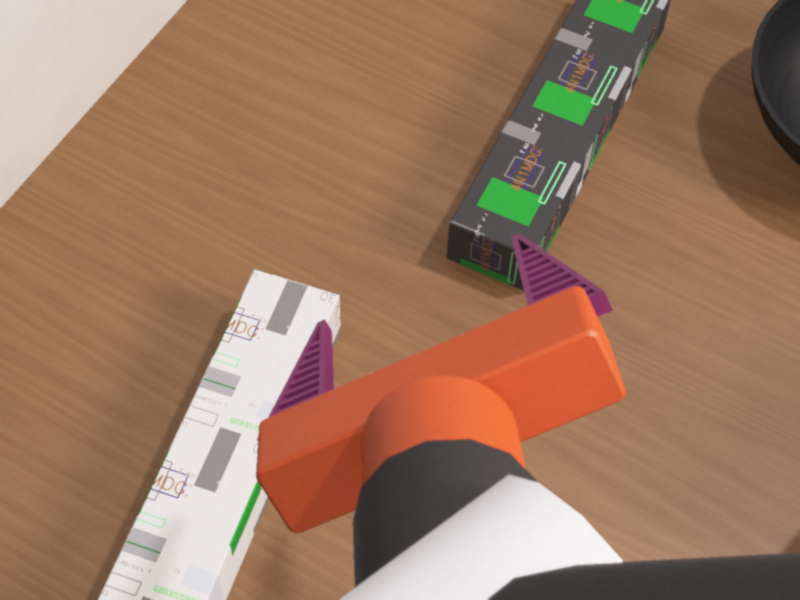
distance camera the surface at (478,343)
[1] 492 mm
[2] 246 mm
1
distance from the surface at (549,441) to the box seen at (554,134)?
[1] 169 mm
[2] 243 mm
1
Please report the distance between the lens and the surface at (534,237).
[1] 1277 mm
[2] 768 mm
2
Quick one: depth of the surface at (549,441)?
[1] 1463 mm
[2] 747 mm
2
Tell me how far into the scene the box seen at (554,134) sits, measured from the camera.
[1] 802 mm
[2] 285 mm
[3] 478 mm
1
